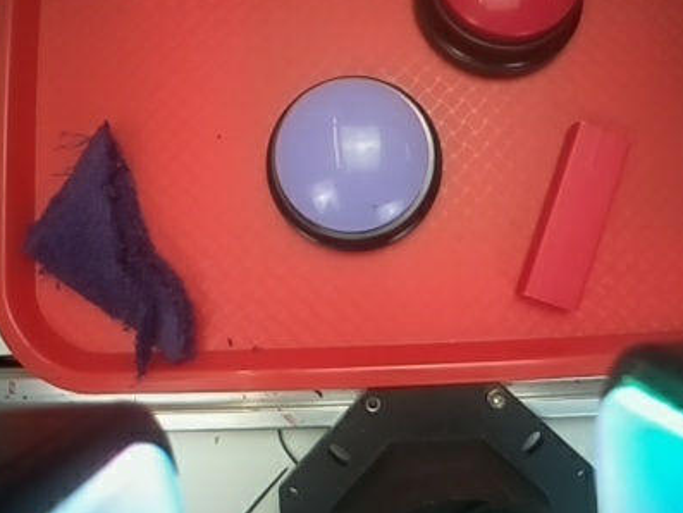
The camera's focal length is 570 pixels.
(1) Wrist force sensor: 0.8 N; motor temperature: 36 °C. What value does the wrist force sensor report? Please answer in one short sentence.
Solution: The wrist force sensor reports 0.8 N.
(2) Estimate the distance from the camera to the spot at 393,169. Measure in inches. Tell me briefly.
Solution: Approximately 10.2 inches.
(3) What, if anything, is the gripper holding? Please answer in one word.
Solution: Nothing
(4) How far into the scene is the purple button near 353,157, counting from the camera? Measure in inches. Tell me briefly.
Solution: The purple button near 353,157 sits about 10.2 inches away.
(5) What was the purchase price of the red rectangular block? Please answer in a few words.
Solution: Cannot tell from the photo.
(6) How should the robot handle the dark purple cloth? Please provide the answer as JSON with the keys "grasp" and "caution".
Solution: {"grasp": "pinch a raised fold and lift slowly", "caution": "avoid snagging the frayed edges"}
